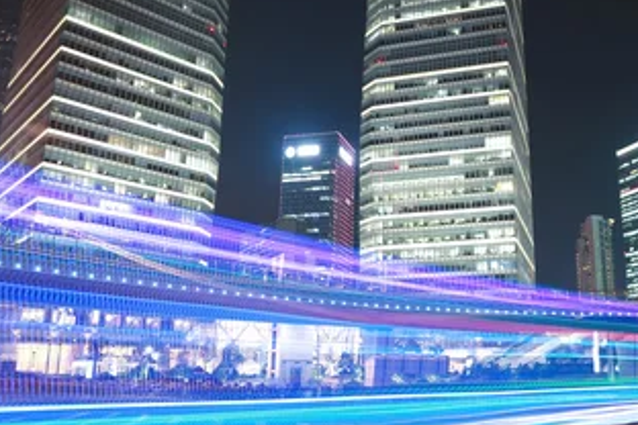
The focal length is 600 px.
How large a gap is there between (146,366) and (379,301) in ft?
109

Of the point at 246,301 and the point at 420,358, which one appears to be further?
the point at 420,358

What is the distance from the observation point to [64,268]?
46478 mm

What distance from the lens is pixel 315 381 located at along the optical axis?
56.6 metres

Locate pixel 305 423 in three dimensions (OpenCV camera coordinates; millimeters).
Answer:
(-415, 8986, 25358)

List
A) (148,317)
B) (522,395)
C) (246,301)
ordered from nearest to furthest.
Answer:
1. (522,395)
2. (246,301)
3. (148,317)

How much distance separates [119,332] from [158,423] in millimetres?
59953

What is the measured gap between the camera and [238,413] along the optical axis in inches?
1186

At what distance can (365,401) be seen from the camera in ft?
117

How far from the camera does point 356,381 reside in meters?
70.8

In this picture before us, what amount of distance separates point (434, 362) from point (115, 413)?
4349 cm

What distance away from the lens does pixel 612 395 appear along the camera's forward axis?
42003 millimetres

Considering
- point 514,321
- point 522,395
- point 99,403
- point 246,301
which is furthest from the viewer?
point 514,321

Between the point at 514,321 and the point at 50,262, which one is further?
the point at 514,321

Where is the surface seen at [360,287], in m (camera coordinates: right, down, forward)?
(4.84, 8.22, 64.36)

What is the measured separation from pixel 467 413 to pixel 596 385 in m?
30.2

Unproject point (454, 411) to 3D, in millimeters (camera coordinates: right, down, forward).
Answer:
(7184, 10520, 30142)

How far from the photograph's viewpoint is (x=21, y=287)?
4766 centimetres

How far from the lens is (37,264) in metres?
44.6

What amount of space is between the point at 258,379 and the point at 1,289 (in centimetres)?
2483

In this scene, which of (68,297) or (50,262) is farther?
(68,297)

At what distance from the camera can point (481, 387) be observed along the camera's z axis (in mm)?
45472

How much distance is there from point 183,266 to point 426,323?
84.5ft
